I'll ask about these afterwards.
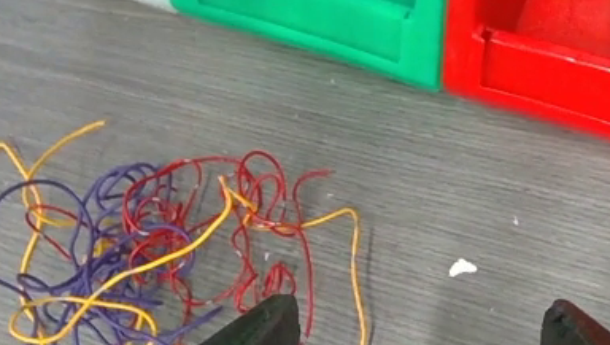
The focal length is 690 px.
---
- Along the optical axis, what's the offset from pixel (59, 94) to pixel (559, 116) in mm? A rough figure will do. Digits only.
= -132
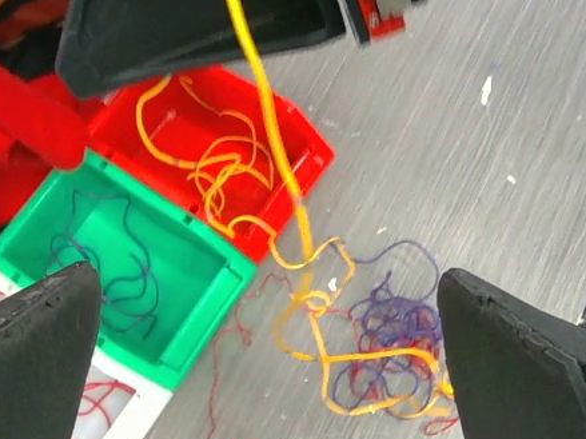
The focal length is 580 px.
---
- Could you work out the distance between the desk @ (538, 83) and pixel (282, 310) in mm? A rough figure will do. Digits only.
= 319
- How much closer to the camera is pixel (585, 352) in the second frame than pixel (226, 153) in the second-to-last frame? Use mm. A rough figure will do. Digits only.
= 224
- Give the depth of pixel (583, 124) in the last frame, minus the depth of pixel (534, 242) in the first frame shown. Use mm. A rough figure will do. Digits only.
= 280
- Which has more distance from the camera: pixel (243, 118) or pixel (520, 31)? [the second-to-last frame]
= pixel (243, 118)
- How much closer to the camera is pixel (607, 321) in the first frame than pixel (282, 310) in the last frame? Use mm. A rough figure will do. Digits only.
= 269
